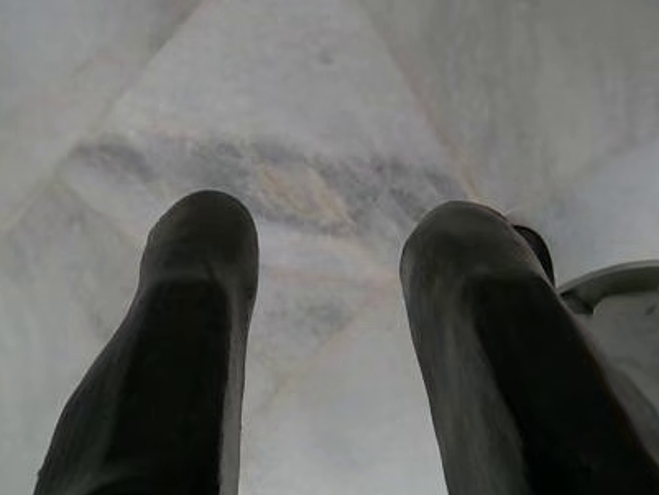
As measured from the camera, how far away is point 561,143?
0.632 meters

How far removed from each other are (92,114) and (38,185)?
94mm

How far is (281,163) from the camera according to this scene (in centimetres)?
64.7

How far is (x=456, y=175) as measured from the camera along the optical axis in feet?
2.094

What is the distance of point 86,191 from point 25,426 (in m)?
0.255

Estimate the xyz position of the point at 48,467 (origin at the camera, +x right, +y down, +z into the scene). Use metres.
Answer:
(-0.027, 0.021, 0.063)

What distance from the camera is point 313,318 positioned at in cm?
65.4

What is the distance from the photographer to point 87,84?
65.5 centimetres

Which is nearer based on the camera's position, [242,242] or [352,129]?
[242,242]

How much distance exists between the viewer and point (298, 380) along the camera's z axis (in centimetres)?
65.9

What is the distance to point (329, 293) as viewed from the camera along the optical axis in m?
0.652

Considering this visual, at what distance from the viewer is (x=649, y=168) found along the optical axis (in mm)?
629

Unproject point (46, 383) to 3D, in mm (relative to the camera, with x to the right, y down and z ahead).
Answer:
(-295, 142, 679)

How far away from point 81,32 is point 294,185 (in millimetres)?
271

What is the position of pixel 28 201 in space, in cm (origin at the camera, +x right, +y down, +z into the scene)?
(-31.3, -4.7, 66.7)

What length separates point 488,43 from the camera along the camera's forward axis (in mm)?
629

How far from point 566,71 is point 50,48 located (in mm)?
512

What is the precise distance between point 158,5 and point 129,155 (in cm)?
15.4

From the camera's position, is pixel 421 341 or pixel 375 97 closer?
pixel 421 341

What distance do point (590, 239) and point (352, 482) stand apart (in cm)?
32.5
